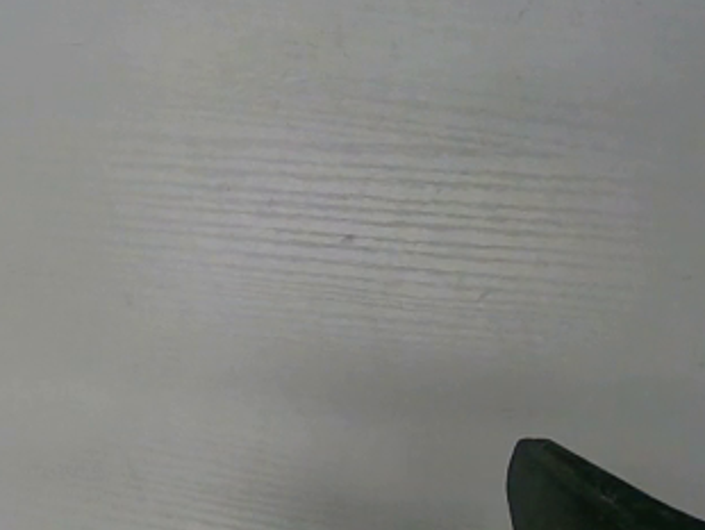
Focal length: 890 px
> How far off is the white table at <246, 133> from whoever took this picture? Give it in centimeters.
28.7 centimeters or so.
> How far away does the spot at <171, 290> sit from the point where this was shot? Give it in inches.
About 11.2 inches.
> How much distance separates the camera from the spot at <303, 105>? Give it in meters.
Its depth is about 0.286 meters.
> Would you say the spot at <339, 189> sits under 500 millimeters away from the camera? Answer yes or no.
Yes.
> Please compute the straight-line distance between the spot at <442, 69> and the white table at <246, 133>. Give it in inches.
Roughly 2.5 inches.
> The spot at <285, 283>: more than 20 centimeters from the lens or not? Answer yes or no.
Yes.
